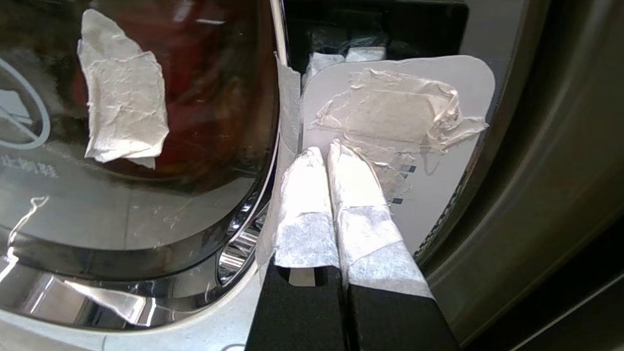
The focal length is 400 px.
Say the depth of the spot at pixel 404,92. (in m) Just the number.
0.140
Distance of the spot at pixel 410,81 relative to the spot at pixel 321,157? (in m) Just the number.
0.039
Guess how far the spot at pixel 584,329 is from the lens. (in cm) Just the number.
18.8
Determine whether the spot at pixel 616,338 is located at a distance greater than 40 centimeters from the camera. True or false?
false
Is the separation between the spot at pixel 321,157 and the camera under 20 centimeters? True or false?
true
